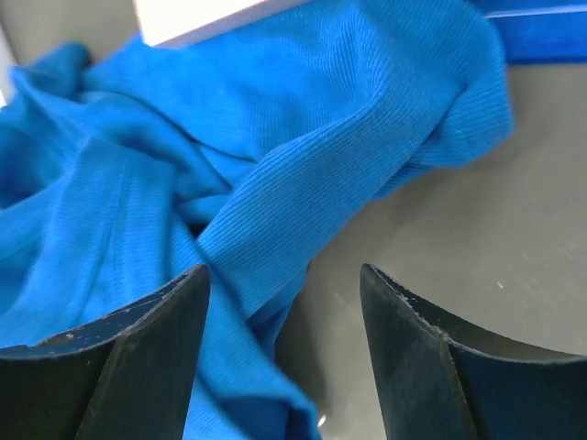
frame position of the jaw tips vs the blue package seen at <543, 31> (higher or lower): lower
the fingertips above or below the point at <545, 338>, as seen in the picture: above
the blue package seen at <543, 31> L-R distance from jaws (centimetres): 8.7 to the right
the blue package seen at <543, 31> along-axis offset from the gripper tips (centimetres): 4.4
